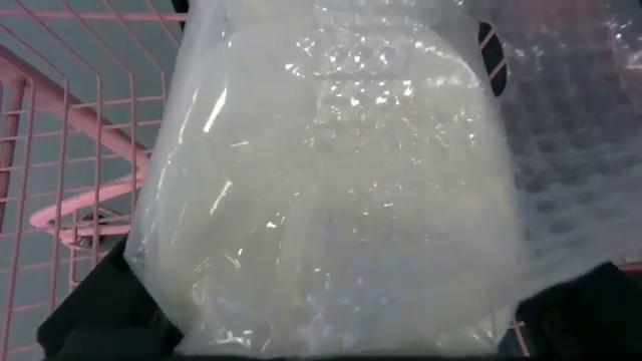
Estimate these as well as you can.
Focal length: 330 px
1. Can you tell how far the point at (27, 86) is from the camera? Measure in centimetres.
28.4 cm
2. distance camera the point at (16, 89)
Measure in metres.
0.271 m
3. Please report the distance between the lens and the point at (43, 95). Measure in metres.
0.292 m
